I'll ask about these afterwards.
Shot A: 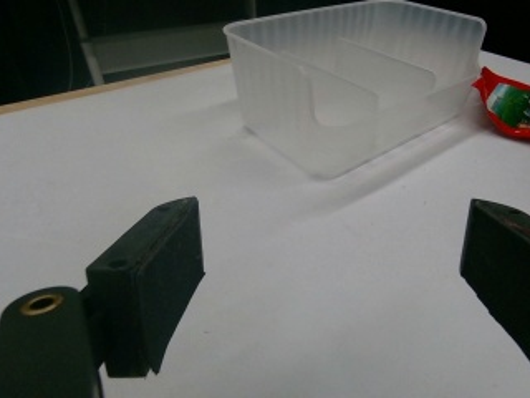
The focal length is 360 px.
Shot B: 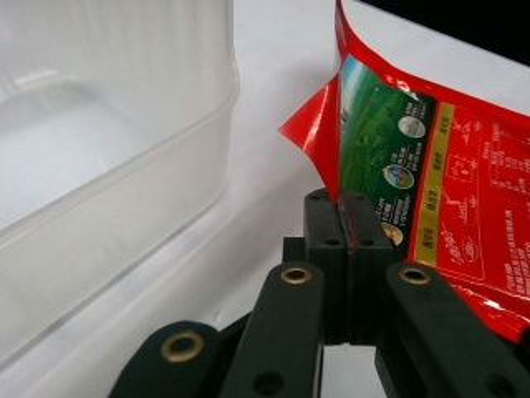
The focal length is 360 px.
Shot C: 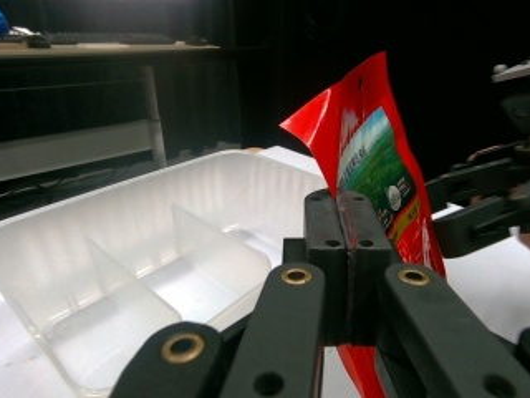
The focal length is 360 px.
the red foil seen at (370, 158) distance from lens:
0.140 m
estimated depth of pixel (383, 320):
0.075 m
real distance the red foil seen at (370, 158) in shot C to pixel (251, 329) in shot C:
0.101 m
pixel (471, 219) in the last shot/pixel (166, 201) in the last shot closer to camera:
pixel (471, 219) in the last shot
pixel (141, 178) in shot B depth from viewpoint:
0.103 m
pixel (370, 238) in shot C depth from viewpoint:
0.080 m
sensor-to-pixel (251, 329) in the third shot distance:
0.057 m
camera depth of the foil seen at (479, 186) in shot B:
0.153 m
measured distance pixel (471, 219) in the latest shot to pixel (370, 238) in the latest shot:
0.131 m
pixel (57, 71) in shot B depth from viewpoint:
0.198 m
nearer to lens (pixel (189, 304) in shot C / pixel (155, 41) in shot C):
pixel (189, 304) in shot C
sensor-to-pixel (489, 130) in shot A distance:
0.354 m
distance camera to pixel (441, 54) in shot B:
0.256 m
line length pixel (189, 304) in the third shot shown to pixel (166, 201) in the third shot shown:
0.097 m
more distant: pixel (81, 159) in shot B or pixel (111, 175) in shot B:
pixel (81, 159) in shot B
